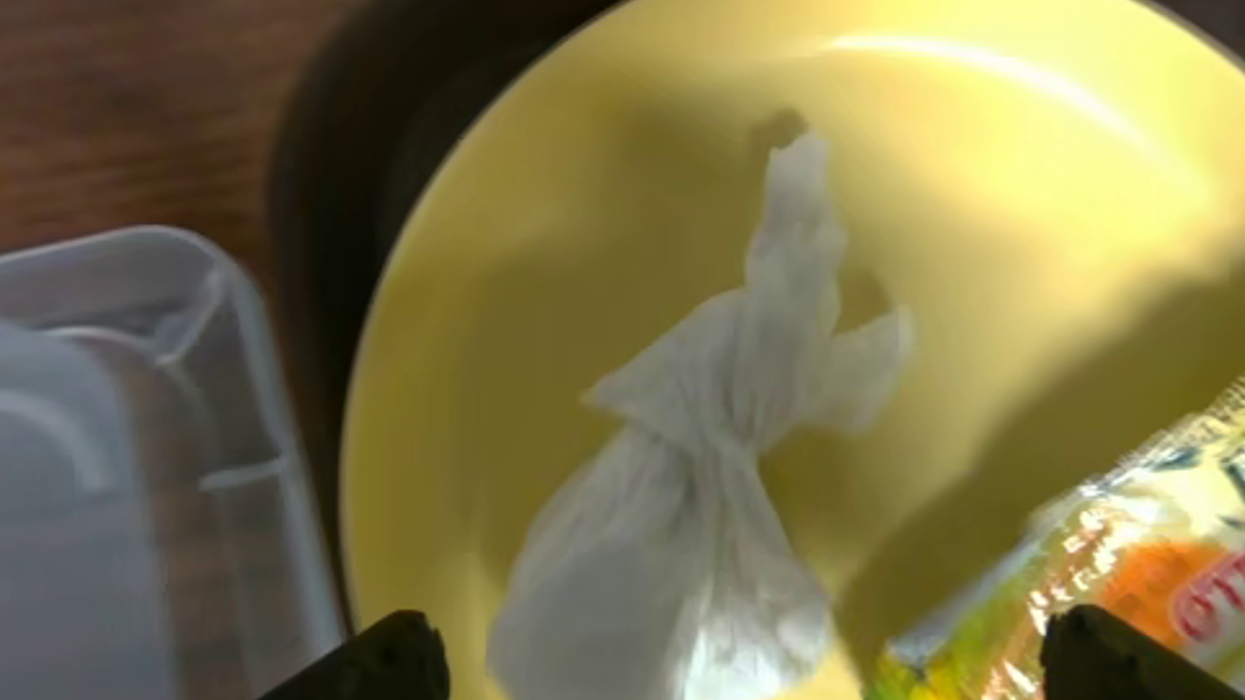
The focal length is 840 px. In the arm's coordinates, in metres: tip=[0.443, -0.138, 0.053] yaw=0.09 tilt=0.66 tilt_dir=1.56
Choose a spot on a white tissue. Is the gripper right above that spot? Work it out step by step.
White tissue: at (662, 626)
Spot straight below the gripper: (714, 614)
Error right in the picture ~ -0.008 m
Error up in the picture ~ -0.001 m
Picture right, in the arm's axes = (cos(yaw), sin(yaw)) = (cos(0.09), sin(0.09)) = (0.996, 0.090)
Picture up, in the arm's axes = (-sin(yaw), cos(yaw)) = (-0.090, 0.996)
Move = error right * picture right + error up * picture up = -0.008 * (0.996, 0.090) + (-0.001) * (-0.090, 0.996) = (-0.008, -0.002) m
Goal = tip + move = (0.443, -0.138) + (-0.008, -0.002) = (0.435, -0.140) m
Length of the move = sqrt((-0.008)**2 + (-0.002)**2) = 0.008 m
Lined up (within 0.02 m)? 0.008 < 0.02, so yes
